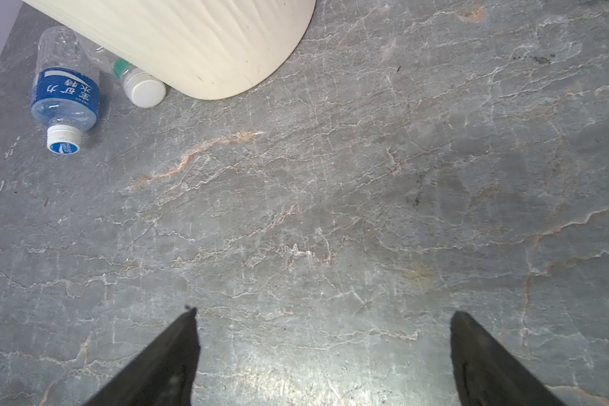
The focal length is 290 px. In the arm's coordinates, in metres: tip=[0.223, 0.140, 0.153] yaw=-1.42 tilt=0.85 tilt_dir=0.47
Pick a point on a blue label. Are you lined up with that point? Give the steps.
Blue label: pixel (62, 83)
Spot straight below the gripper: (384, 294)
Offset right in the image ≈ -0.355 m
Offset up in the image ≈ 0.216 m
Image right, in the arm's axes = (cos(yaw), sin(yaw)) = (cos(-1.42), sin(-1.42)) = (0.150, -0.989)
Image up, in the arm's axes = (-sin(yaw), cos(yaw)) = (0.989, 0.150)
Move = offset right × image right + offset up × image up = -0.355 × (0.150, -0.989) + 0.216 × (0.989, 0.150) = (0.160, 0.383) m
Goal = tip + move = (0.223, 0.140) + (0.160, 0.383) = (0.383, 0.523) m
Distance to move = √(0.160² + 0.383²) = 0.415 m
Lined up (within 0.02 m)? 0.415 ≥ 0.02, so no
